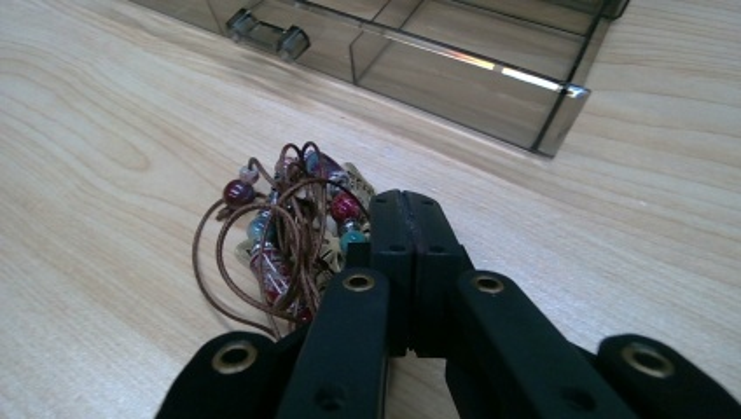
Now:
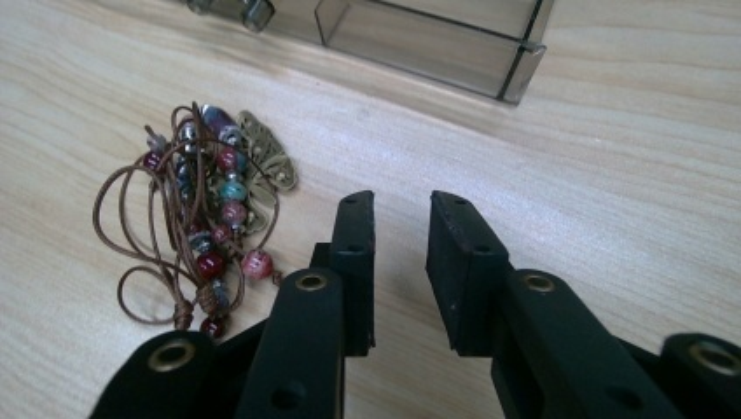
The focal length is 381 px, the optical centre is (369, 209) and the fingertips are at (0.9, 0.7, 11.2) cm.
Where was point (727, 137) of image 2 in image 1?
out of view
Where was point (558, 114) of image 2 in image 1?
[597, 172]
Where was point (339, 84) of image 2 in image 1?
[365, 120]
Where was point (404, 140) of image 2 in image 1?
[428, 181]
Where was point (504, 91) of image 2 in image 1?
[538, 143]
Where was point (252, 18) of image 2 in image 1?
[287, 46]
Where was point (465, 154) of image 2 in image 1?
[494, 202]
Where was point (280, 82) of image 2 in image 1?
[304, 113]
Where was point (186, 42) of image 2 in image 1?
[218, 69]
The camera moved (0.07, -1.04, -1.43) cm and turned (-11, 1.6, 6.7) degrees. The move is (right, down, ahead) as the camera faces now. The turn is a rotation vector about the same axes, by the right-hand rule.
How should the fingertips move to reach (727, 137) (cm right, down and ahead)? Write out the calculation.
In image 1: out of view, so can't triangulate
Depth: about 12.9 cm
Right of the camera = (x - centre x) * depth / focal length = (727 - 369) * 12.9 / 381 = 12.1 cm
Down from the camera = (y - centre y) * depth / focal length = (137 - 209) * 12.9 / 381 = -2.4 cm
Offset = (right, down, depth) - fingertips = (12.1, -2.4, 12.9) - (0.9, 0.7, 11.2) = (11.2, -3.1, 1.7) cm
Between the fingers? no
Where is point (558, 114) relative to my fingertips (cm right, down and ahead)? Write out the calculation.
In image 1: (597, 172)
Lens distortion: small
Corrected for the turn = (597, 172) rotated by (11, -1.6, -6.7) degrees = (582, 70)
Disparity in y = 70 - 114 = -44 px
Pixels from centre = 70 - 209 = -139 px
Depth = (focal length * move down - pixels from centre * move ahead) / disparity = (381 * (-1.04) - (-139) * (-1.43)) / (-44) = (-396.24 - 198.77) / (-44) = -595.01 / (-44) = 13.5 cm
Right of the camera = (x - centre x) * depth / focal length = (558 - 369) * 13.5 / 381 = 6.7 cm
Down from the camera = (y - centre y) * depth / focal length = (114 - 209) * 13.5 / 381 = -3.4 cm
Offset = (right, down, depth) - fingertips = (6.7, -3.4, 13.5) - (0.9, 0.7, 11.2) = (5.8, -4.1, 2.3) cm
Between the fingers? no
